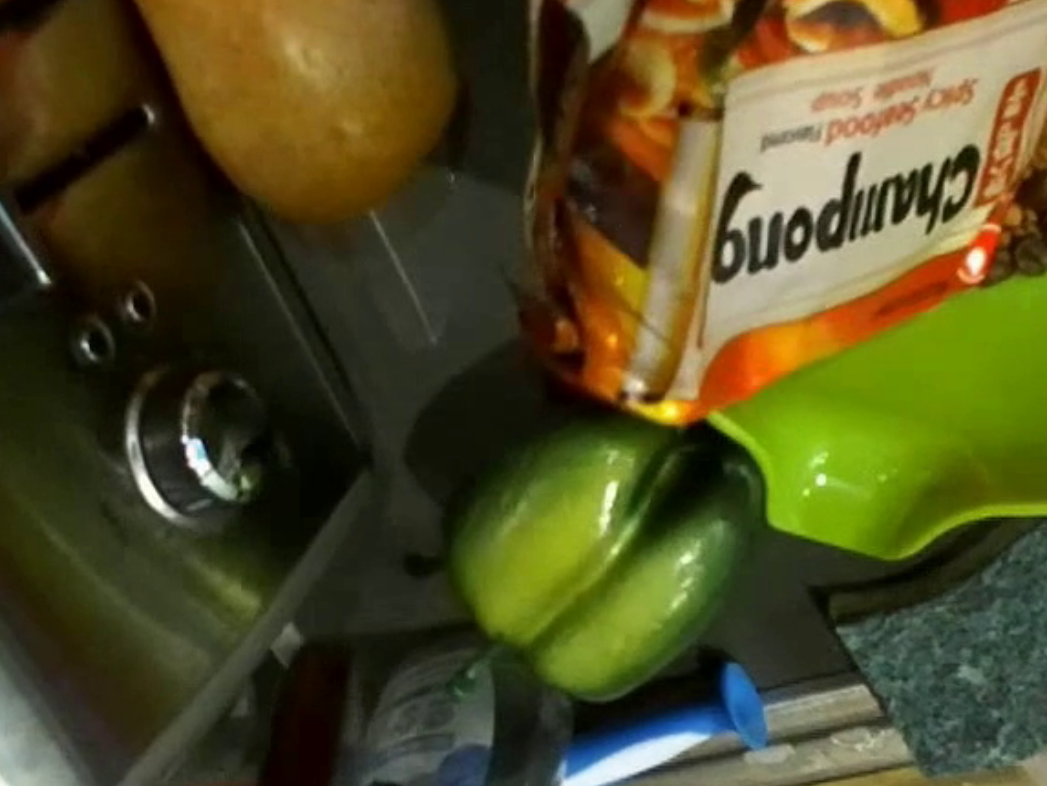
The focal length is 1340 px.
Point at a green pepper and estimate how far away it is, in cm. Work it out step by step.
Location: (609, 521)
Edges: (509, 457), (709, 619)
Size in pixels = sqrt((709 - 509)**2 + (619 - 457)**2) = 257 px
True size ~ 7.0 cm
Depth = focal length * true size / size in pixels = 1340 * 7.0 / 257 = 36.5 cm
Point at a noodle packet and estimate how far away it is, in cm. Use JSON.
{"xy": [795, 52], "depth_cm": 22.3}
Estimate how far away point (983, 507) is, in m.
0.300
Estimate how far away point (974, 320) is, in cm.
33.7
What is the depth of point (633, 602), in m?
0.356
